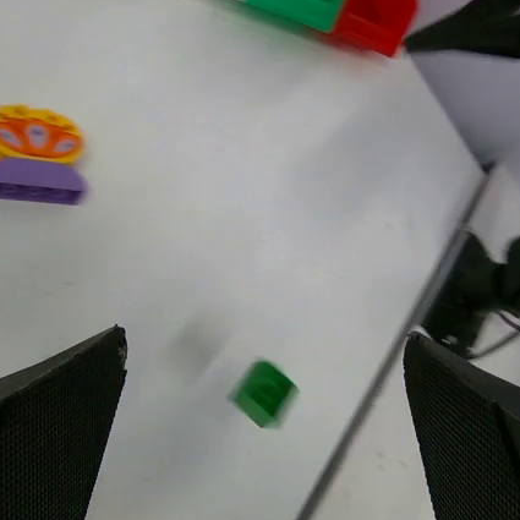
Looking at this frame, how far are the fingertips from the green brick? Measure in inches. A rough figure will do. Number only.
7
